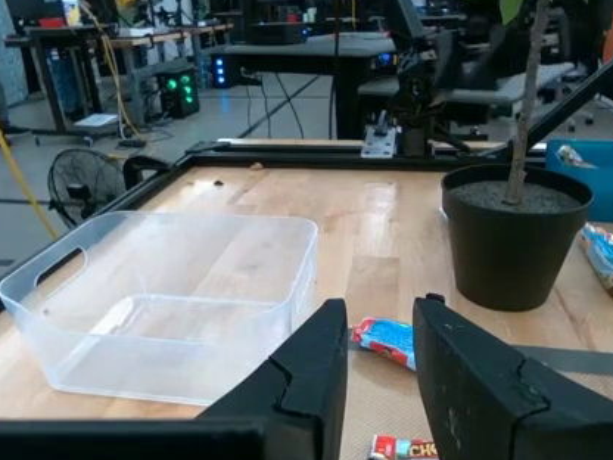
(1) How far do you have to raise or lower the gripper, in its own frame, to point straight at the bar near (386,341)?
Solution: down: 14.6 cm
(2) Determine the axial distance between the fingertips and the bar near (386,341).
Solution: 21.2 cm
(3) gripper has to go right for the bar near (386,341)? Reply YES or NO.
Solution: YES
